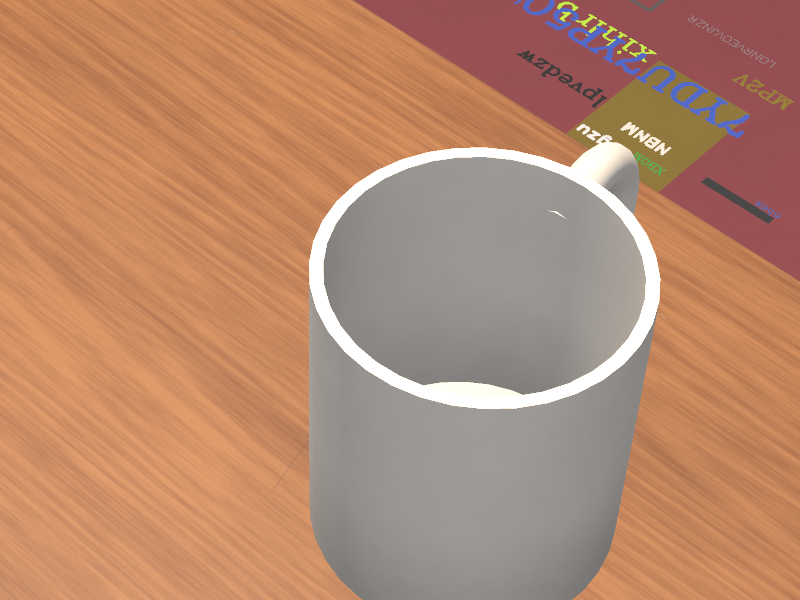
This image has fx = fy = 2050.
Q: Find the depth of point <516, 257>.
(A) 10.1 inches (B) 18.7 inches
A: B
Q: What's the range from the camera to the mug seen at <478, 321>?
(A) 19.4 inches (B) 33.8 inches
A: A
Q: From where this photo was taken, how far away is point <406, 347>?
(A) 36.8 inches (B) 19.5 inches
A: B
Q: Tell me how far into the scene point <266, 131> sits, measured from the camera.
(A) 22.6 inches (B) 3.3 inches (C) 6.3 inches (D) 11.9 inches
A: A
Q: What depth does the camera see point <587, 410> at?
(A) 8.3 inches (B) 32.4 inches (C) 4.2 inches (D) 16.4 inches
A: D
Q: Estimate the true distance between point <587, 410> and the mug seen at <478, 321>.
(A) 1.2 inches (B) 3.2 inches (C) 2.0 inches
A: B
